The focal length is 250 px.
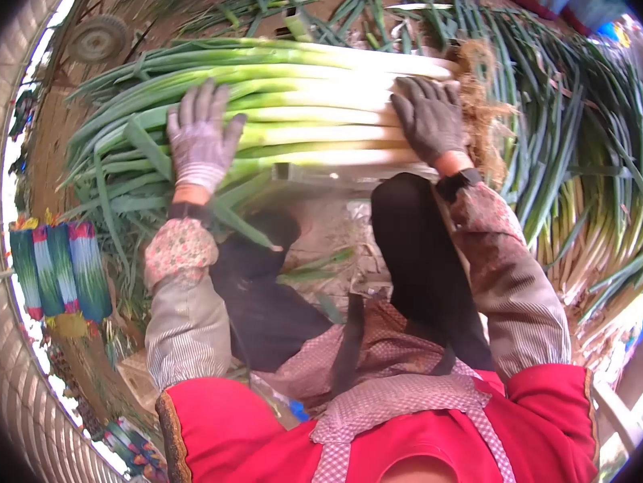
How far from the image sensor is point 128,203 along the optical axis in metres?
0.361

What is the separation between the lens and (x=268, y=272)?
1.488ft

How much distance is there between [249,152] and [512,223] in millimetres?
407

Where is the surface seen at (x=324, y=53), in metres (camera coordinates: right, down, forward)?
(0.005, -0.327, 0.339)

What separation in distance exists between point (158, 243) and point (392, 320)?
1.219ft

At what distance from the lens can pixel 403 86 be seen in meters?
0.309

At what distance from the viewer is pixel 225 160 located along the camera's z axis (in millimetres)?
314

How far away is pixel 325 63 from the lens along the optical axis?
0.343 metres

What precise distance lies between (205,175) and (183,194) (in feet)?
0.134

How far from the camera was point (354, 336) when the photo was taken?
0.400 m

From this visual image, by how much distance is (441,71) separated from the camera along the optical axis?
1.076 feet

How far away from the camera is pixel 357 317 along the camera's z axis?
42.5cm

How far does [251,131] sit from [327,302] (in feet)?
2.008

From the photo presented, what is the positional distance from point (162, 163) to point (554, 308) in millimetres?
550

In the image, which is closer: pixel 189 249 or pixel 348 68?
pixel 189 249

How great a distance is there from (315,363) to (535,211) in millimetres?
698

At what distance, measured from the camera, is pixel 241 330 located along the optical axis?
0.335 m

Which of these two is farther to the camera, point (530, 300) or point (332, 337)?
point (332, 337)

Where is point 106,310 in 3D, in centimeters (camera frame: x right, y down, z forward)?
(-155.9, 52.0, 122.2)

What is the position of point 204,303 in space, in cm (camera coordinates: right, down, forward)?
(-14.5, 7.8, 27.6)
